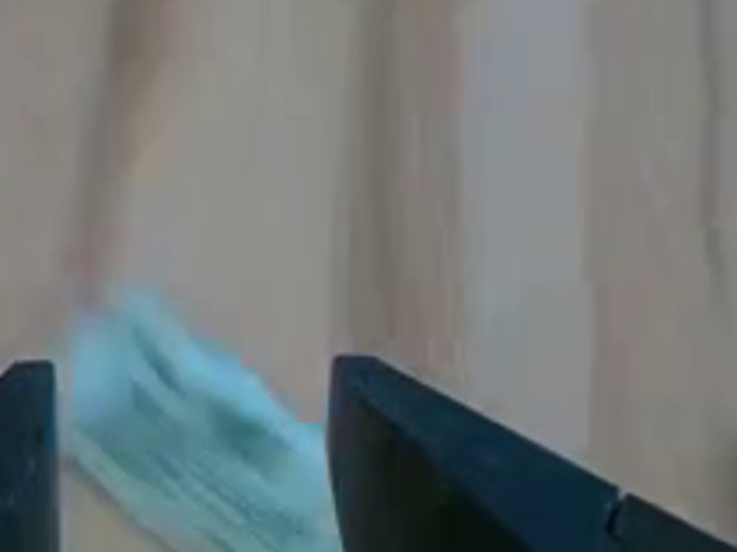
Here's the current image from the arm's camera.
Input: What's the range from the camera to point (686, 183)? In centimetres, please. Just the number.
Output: 23.3
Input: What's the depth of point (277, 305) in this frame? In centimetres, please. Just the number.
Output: 19.8
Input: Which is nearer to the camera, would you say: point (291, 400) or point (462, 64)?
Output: point (291, 400)
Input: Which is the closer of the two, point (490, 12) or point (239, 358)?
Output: point (239, 358)
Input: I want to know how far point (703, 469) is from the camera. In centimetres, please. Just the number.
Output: 21.5
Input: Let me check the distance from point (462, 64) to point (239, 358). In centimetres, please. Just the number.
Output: 7.5
